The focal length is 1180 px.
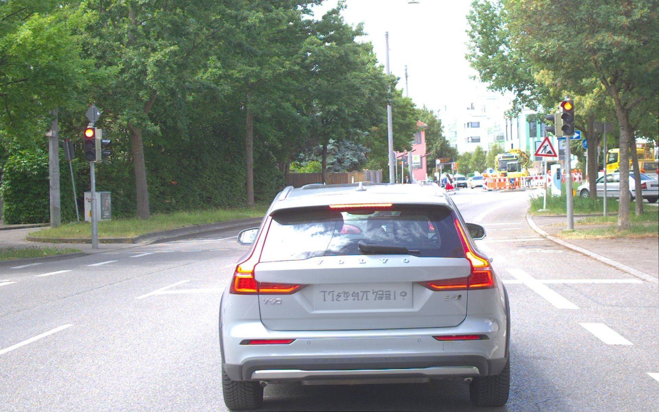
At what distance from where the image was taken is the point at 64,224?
37732mm

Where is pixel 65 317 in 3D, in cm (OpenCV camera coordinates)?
(-327, 143, 1468)

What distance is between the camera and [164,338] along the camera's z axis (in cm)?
1196

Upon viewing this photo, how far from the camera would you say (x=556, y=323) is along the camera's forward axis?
12.1 meters

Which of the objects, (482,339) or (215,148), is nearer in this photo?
(482,339)

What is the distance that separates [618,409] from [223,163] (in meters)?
49.2

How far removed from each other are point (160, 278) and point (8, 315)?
5577mm

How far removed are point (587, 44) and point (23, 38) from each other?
1179 cm

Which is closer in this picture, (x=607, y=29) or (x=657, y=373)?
(x=657, y=373)

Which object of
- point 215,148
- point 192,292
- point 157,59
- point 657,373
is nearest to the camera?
point 657,373

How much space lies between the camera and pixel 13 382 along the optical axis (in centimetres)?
945

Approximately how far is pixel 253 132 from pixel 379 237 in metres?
46.6

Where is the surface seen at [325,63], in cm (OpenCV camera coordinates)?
(-7, -562, 4822)

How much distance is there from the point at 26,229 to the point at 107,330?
101ft

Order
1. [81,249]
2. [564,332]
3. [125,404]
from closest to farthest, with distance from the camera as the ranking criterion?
[125,404], [564,332], [81,249]

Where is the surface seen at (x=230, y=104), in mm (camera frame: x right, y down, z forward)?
(-4381, -4387, 53124)

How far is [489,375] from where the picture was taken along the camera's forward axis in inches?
265

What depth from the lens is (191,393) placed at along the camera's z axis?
8635mm

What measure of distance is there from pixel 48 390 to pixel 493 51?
34757 millimetres

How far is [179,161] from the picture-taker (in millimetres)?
52270

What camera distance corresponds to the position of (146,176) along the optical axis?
164 ft

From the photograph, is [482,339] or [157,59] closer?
[482,339]

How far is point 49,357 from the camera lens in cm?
1089
